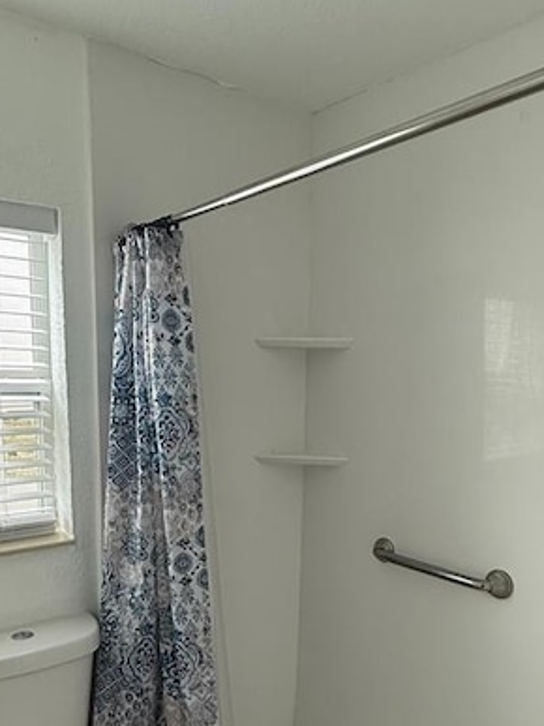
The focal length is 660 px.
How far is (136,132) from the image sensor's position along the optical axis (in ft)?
6.17

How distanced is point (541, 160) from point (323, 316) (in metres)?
0.77

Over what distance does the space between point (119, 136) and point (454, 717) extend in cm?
183

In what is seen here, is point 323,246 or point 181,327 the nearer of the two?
point 181,327

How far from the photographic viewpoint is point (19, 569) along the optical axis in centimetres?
165

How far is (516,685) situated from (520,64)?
1534 mm

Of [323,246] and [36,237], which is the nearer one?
[36,237]

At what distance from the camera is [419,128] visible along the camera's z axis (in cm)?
111

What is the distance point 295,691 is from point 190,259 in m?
1.53

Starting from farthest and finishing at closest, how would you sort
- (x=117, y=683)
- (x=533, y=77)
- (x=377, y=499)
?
(x=377, y=499) → (x=117, y=683) → (x=533, y=77)

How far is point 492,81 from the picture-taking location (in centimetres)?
182

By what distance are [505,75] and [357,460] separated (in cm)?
107

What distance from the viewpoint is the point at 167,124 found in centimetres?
194

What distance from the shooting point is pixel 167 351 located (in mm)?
1686

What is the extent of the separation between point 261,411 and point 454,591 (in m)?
0.81

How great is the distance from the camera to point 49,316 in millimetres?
1790

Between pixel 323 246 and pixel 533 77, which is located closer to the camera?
pixel 533 77

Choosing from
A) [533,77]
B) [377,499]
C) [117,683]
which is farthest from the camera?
[377,499]

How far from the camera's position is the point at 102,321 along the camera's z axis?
1805 millimetres

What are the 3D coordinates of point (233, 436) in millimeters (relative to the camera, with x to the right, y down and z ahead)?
(-122, 246, 2075)

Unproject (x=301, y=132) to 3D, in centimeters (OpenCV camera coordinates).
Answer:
(9, -69, 226)

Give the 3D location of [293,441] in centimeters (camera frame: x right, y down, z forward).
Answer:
(7, 28, 223)

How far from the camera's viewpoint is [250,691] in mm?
2120
